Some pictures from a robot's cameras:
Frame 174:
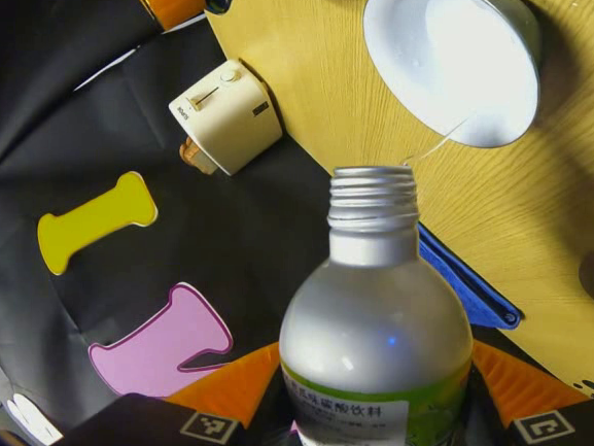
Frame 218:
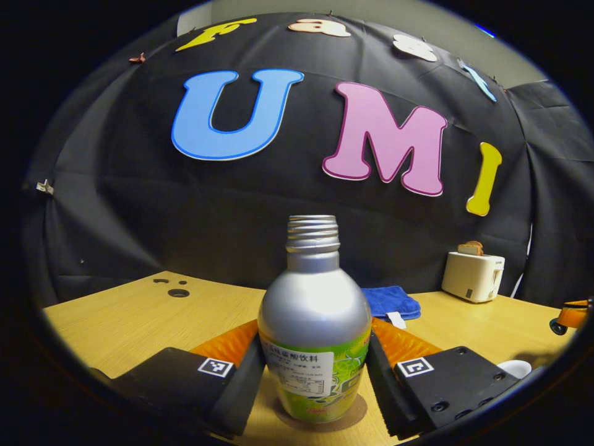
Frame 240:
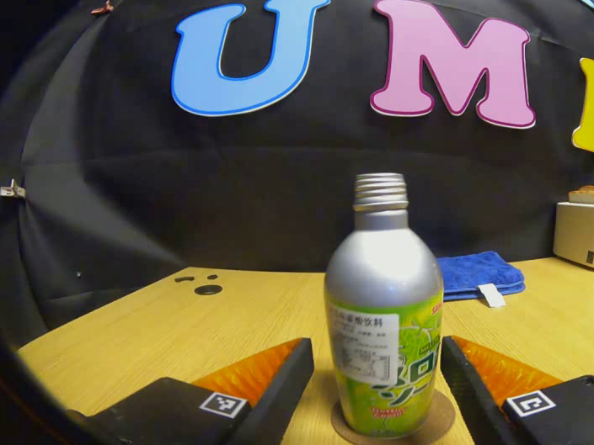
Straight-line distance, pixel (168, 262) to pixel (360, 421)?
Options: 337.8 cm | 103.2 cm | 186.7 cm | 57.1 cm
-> 57.1 cm
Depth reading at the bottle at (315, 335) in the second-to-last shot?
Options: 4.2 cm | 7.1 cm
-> 7.1 cm
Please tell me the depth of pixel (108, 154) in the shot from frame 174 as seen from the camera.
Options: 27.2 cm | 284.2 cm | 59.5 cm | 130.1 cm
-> 59.5 cm
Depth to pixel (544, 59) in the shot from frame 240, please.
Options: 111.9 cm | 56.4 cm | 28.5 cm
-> 28.5 cm
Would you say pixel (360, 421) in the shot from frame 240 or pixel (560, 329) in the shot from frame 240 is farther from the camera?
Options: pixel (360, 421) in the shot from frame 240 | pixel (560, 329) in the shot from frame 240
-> pixel (560, 329) in the shot from frame 240
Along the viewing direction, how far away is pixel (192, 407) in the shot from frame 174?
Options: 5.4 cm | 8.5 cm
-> 8.5 cm
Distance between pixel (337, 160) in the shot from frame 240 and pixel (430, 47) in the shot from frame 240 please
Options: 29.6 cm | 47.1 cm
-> 29.6 cm
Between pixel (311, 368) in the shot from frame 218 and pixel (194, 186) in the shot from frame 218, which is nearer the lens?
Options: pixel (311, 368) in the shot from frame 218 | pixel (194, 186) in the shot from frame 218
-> pixel (311, 368) in the shot from frame 218
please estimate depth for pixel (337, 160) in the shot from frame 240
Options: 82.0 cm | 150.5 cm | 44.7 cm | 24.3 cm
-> 44.7 cm
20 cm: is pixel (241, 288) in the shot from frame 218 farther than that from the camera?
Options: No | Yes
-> Yes
